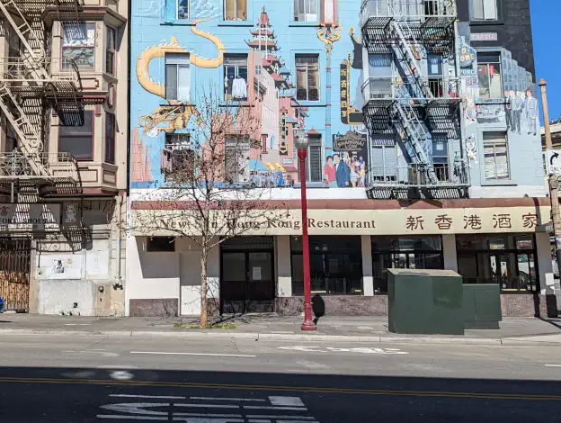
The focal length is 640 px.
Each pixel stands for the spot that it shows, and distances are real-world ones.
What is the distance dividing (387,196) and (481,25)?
798 centimetres

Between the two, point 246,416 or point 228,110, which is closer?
point 246,416

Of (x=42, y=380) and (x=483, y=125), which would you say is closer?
(x=42, y=380)

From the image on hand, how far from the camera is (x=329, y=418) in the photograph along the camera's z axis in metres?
8.38

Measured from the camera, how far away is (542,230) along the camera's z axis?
2145cm

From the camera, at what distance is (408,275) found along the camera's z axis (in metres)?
19.3

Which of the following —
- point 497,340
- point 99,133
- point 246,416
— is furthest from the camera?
point 99,133

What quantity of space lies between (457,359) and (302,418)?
7.32 meters

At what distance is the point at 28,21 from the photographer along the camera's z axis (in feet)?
77.9

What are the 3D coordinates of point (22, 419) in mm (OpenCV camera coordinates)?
(-3084, 2485, 7667)

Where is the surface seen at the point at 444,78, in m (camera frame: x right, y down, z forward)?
(6.31, -5.13, 24.81)

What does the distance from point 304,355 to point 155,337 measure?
535 centimetres

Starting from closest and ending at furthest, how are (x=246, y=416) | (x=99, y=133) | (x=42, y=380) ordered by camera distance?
1. (x=246, y=416)
2. (x=42, y=380)
3. (x=99, y=133)

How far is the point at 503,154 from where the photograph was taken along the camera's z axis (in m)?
25.3

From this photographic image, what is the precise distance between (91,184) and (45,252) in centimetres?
309

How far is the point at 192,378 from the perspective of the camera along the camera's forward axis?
1084 cm

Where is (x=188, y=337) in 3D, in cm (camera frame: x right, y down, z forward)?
(-255, 344, 1777)

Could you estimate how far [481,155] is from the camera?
25091 mm

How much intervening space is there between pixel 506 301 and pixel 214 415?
18.8 m

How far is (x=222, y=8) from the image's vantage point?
24773 millimetres

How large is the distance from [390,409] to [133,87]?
60.8 ft

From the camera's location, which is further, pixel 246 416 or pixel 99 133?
pixel 99 133

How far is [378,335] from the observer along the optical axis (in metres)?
19.0
